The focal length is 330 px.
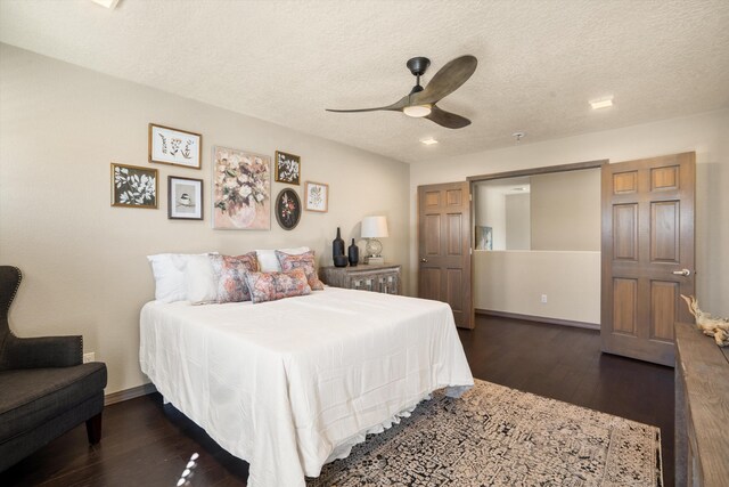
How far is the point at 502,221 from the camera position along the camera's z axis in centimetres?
805

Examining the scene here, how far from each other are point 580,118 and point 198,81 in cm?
374

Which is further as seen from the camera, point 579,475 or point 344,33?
point 344,33

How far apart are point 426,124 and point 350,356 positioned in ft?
9.48

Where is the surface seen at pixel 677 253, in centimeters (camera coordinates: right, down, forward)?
(309, 10, 329)

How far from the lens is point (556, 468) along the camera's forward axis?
1.82 m

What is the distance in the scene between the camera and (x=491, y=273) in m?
5.69

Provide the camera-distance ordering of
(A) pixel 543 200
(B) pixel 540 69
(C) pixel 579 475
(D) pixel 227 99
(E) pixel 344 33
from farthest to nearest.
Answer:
(A) pixel 543 200, (D) pixel 227 99, (B) pixel 540 69, (E) pixel 344 33, (C) pixel 579 475

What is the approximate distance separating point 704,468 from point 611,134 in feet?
13.7

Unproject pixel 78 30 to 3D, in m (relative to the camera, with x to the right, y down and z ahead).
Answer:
(-1.78, -1.32, 2.07)

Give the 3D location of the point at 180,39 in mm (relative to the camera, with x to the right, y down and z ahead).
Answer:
(-1192, -1321, 2162)

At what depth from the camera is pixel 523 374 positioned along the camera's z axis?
3.12m

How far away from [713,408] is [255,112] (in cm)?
371

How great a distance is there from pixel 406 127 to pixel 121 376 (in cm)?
361

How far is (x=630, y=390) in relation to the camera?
2.80 m

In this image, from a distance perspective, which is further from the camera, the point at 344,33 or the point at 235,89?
the point at 235,89

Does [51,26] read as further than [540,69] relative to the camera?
No

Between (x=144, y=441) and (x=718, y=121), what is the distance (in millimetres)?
5616

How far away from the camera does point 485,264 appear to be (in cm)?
576

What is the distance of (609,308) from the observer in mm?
3717

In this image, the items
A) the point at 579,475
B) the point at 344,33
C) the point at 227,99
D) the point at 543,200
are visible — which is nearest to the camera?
the point at 579,475

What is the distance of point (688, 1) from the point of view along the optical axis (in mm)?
1807

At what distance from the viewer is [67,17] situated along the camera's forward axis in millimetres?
1954
